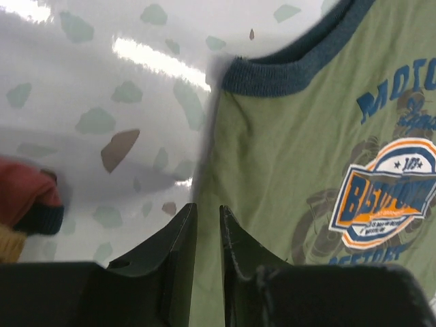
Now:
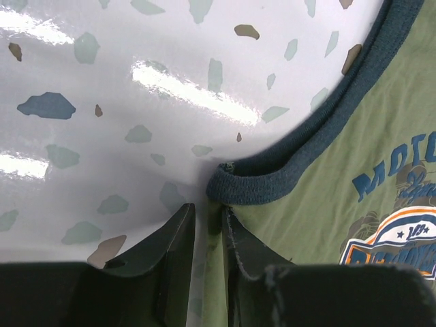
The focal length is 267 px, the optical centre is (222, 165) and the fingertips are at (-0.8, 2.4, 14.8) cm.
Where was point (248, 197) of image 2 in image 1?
[265, 87]
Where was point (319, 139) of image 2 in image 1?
[331, 41]
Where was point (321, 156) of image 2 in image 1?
[330, 64]
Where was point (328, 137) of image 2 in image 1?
[339, 42]
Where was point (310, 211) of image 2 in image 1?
[316, 127]
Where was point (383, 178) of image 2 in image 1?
[385, 100]
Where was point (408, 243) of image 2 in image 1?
[403, 177]
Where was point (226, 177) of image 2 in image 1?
[244, 65]
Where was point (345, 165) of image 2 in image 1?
[351, 80]
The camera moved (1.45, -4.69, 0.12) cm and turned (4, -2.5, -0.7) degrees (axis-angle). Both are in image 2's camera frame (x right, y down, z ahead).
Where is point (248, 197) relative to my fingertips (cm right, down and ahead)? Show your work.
Same point in image 1: (265, 87)
Lens distortion: small
With the camera's turn undone = (265, 87) rotated by (-4, 2.5, 0.7) degrees = (277, 107)
Parallax in y = 107 - 197 = -90 px
Pixels from centre = 107 - 165 = -58 px
Depth = (focal length · move down - pixels from centre · move ahead) / parallax = (267 · (-4.69) - (-58) · 0.12) / (-90) = (-1252.23 - (-6.96)) / (-90) = -1245.27 / (-90) = 13.8 cm
Right of the camera = (x - centre x) · depth / focal length = (248 - 222) · 13.8 / 267 = 1.3 cm
Down from the camera = (y - centre y) · depth / focal length = (197 - 165) · 13.8 / 267 = 1.7 cm
Offset = (right, down, depth) - fingertips = (1.3, 1.7, 13.8) - (-0.8, 2.4, 14.8) = (2.1, -0.7, -1.0) cm
Between the fingers? maybe
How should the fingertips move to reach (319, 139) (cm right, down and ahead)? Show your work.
Same point in image 1: (331, 41)
Lens distortion: small
With the camera's turn undone = (331, 41) rotated by (-4, 2.5, 0.7) degrees = (343, 62)
Parallax in y = 62 - 139 = -77 px
Pixels from centre = 62 - 165 = -103 px
Depth = (focal length · move down - pixels from centre · move ahead) / parallax = (267 · (-4.69) - (-103) · 0.12) / (-77) = (-1252.23 - (-12.36)) / (-77) = -1239.87 / (-77) = 16.1 cm
Right of the camera = (x - centre x) · depth / focal length = (319 - 222) · 16.1 / 267 = 5.8 cm
Down from the camera = (y - centre y) · depth / focal length = (139 - 165) · 16.1 / 267 = -1.6 cm
Offset = (right, down, depth) - fingertips = (5.8, -1.6, 16.1) - (-0.8, 2.4, 14.8) = (6.6, -4.0, 1.3) cm
Between the fingers? no
